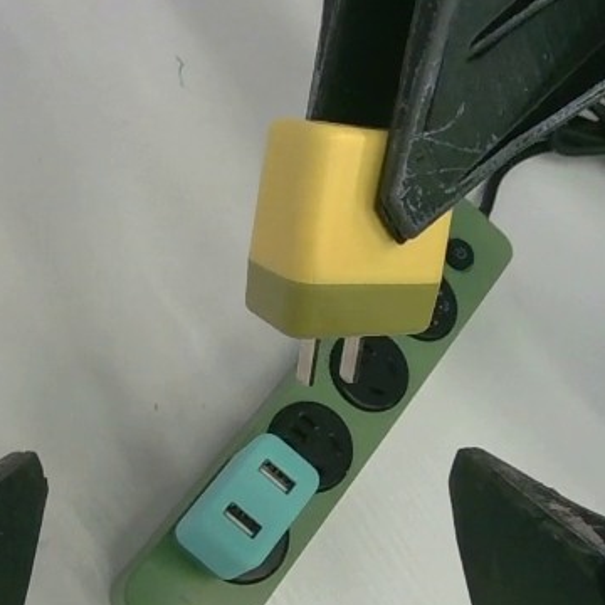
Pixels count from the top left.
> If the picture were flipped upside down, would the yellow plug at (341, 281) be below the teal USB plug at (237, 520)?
yes
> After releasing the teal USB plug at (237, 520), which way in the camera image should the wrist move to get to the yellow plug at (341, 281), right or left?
right
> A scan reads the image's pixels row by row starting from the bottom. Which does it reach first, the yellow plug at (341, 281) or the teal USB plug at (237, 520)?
the teal USB plug
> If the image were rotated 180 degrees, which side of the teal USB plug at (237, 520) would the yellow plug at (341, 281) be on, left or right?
left
